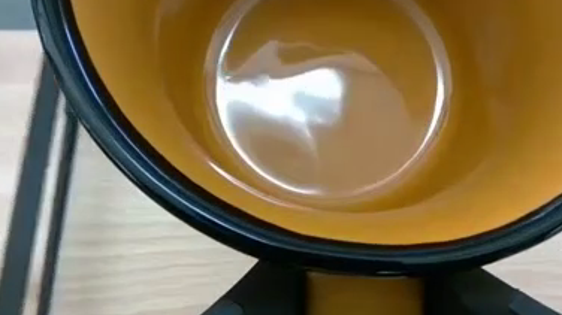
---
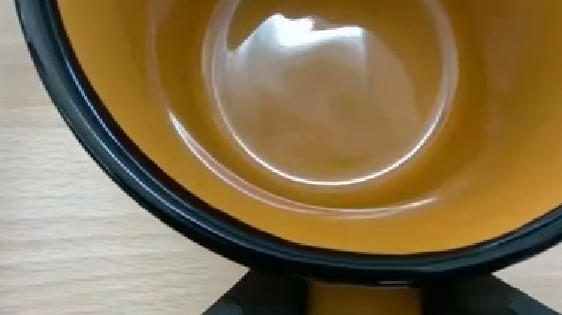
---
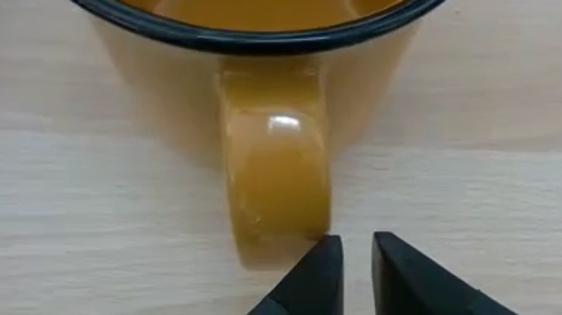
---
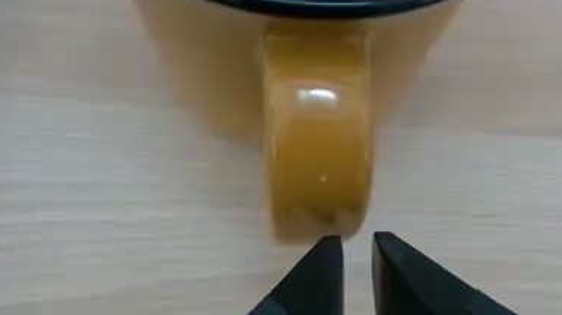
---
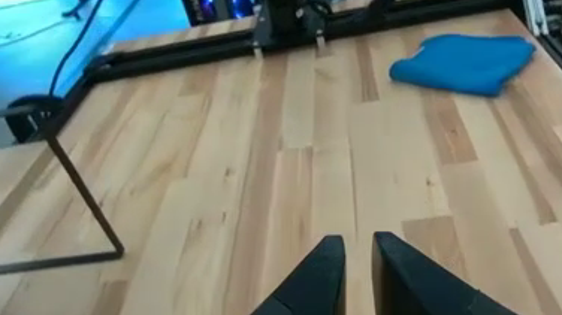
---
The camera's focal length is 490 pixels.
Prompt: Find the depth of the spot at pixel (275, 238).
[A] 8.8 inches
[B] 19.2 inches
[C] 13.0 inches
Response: B

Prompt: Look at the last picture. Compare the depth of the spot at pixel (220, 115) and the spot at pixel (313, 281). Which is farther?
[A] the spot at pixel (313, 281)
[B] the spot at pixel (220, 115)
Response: B

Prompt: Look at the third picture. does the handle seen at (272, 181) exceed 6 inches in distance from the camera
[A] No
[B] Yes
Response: A

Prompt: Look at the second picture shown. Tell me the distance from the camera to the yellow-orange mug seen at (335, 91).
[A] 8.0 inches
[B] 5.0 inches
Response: B

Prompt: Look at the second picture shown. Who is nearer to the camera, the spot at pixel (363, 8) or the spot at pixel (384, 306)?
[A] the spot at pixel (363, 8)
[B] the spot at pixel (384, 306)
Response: B

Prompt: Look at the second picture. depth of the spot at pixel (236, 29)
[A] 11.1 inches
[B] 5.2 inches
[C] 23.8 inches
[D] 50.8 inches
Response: B

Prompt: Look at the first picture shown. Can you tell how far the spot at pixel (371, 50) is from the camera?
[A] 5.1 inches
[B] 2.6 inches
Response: A

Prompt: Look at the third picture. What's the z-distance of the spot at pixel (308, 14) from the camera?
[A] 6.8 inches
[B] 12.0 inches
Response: A

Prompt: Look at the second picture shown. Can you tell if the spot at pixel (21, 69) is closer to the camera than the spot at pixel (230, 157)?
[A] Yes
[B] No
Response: B

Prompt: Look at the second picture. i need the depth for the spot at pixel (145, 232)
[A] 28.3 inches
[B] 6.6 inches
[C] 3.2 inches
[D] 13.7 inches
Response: B

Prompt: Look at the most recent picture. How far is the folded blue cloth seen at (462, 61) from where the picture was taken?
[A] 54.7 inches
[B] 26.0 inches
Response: B

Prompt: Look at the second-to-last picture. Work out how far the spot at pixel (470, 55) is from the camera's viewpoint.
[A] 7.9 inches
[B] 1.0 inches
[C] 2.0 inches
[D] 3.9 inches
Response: A

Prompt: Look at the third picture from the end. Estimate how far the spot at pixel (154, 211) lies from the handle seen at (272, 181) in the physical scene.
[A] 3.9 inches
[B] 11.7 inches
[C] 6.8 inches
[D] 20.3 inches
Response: A

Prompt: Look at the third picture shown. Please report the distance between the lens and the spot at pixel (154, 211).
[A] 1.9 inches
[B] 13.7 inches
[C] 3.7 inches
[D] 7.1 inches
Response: D

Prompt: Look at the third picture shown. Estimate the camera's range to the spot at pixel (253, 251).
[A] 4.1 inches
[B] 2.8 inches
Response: A

